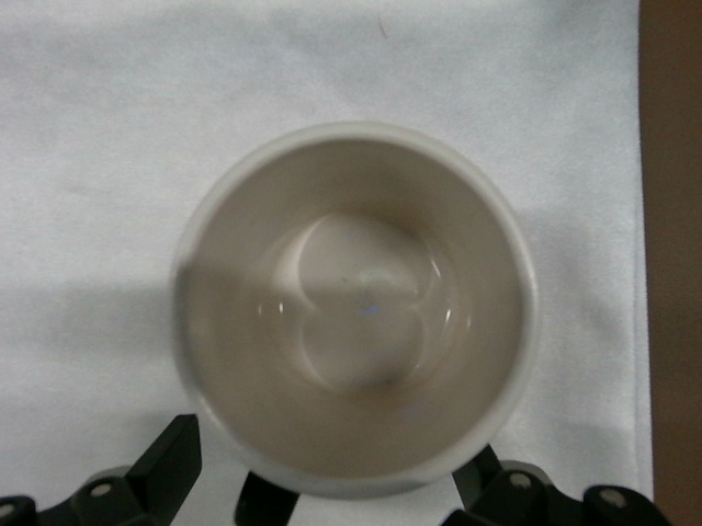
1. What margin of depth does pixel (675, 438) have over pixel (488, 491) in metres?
Approximately 0.080 m.
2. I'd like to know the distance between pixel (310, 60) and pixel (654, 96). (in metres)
Just about 0.161 m.
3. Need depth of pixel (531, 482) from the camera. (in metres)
Around 0.102 m.
